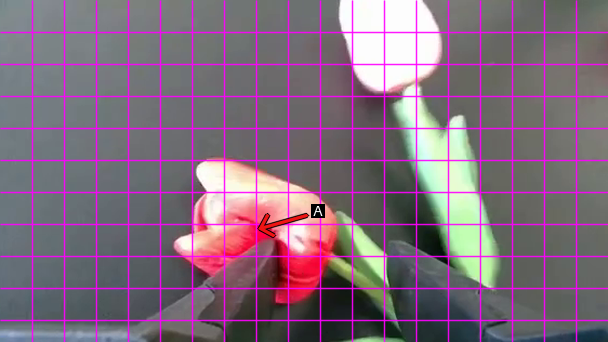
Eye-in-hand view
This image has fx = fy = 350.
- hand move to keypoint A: left: 0.02 meters, then up: 0.01 meters, then back: 0.00 meters
